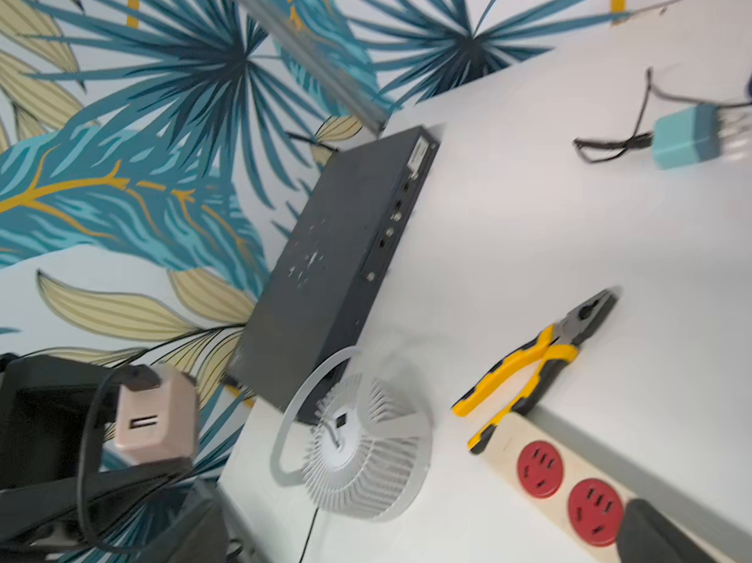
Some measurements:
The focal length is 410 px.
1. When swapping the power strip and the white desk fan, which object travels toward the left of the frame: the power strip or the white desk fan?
the power strip
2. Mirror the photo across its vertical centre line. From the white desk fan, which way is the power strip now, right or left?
left
